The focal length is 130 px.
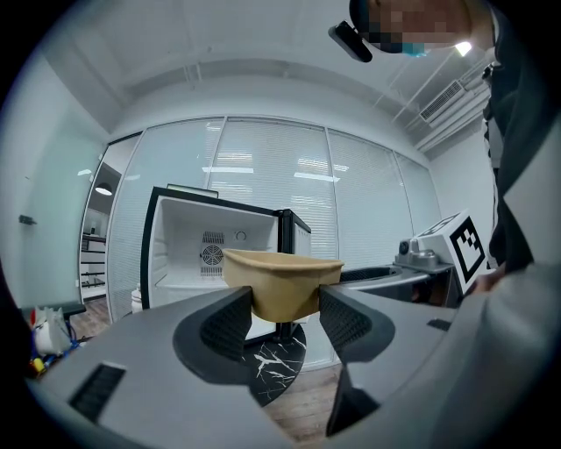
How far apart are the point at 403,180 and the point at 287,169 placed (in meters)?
1.564

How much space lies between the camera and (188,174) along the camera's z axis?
0.948 m

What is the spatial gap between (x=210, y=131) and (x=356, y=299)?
1.561m

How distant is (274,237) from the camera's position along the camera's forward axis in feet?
1.538

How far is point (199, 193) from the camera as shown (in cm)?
35.5

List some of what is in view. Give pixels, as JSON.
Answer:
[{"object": "black marble-patterned slab", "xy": [279, 367]}]

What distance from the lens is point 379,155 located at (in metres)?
1.333

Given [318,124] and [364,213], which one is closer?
[364,213]

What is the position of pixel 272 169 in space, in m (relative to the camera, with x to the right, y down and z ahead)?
(-0.091, -0.459, 1.065)

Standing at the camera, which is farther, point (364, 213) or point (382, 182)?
point (382, 182)

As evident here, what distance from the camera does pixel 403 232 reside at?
117.1 cm

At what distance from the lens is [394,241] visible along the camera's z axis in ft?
3.697

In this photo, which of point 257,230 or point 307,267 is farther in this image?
point 257,230

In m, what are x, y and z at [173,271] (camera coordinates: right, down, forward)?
(-0.420, 0.183, 0.410)

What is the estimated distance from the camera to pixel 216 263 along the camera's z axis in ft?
1.673

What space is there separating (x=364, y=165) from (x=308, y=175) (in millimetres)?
718

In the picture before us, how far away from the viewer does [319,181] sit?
1.109 meters

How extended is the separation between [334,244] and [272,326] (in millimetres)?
792
